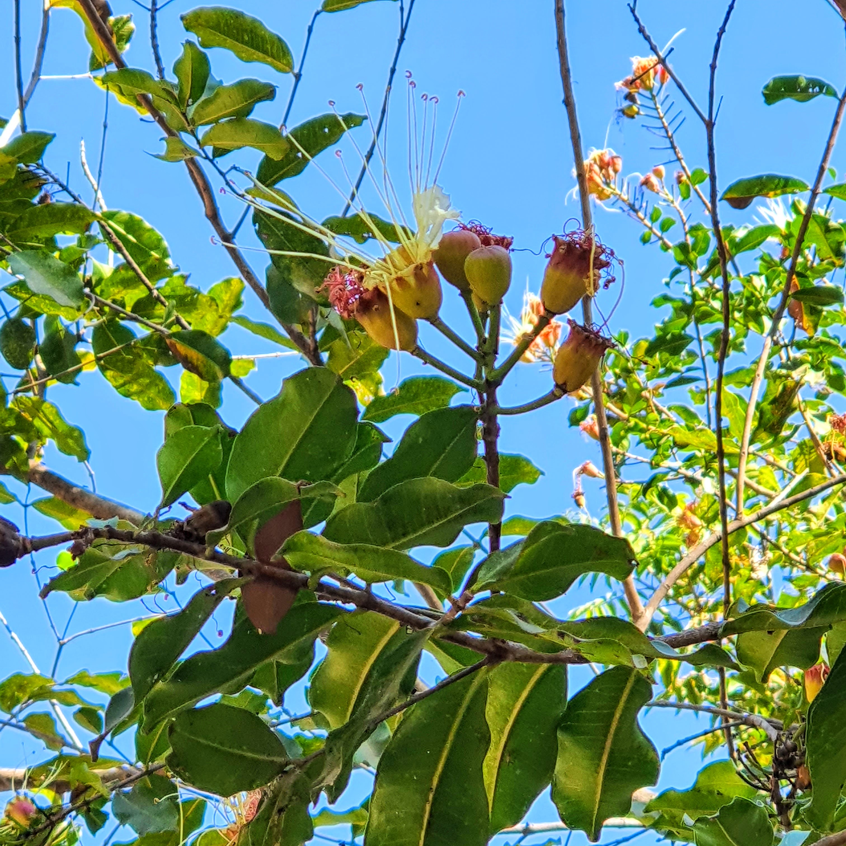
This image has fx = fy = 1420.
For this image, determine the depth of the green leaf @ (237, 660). 0.432 meters.
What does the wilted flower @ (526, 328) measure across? I'd put it at 0.033 meters.
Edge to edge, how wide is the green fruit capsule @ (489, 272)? Looks like 0.014 meters.
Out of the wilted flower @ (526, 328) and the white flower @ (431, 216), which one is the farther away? The wilted flower is the more distant one.
